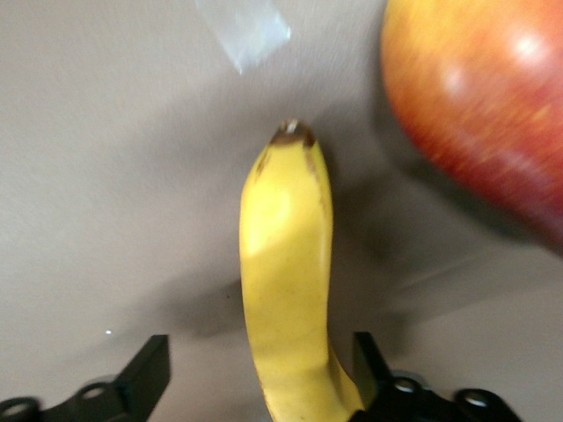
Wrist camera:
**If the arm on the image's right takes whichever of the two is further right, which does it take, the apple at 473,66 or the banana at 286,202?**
The apple.

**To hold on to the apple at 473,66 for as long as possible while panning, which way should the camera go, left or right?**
Right.

